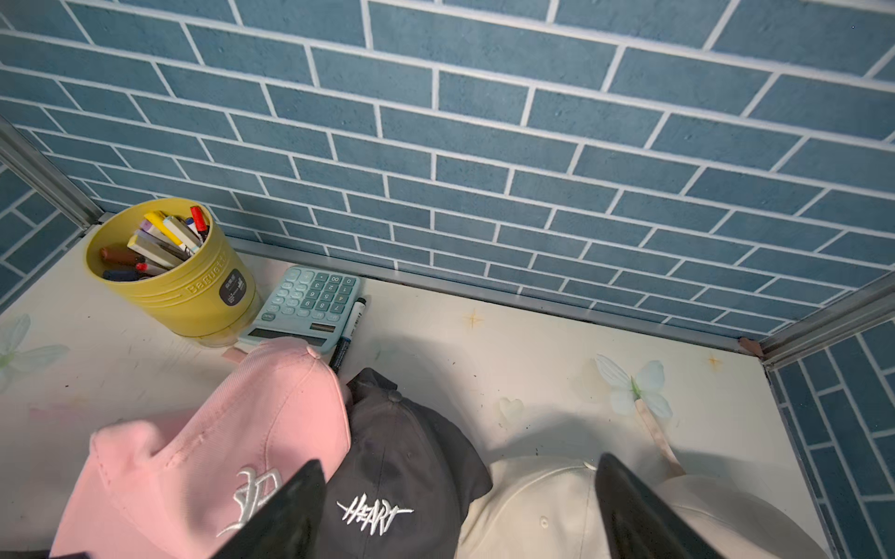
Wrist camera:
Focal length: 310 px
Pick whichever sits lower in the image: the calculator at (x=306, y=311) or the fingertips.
the fingertips
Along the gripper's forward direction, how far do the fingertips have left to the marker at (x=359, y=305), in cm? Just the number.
35.2
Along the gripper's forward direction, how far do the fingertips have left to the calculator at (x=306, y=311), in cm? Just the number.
32.8
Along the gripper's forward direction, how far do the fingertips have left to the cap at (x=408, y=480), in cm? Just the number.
12.7
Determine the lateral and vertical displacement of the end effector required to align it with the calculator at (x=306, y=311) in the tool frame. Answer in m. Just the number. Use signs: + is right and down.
(-0.214, 0.141)
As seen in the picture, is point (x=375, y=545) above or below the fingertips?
below
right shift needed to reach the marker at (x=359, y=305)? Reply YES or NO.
NO
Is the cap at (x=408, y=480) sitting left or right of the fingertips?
left
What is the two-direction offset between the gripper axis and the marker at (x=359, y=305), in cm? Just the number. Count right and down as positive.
(-14.4, 14.5)
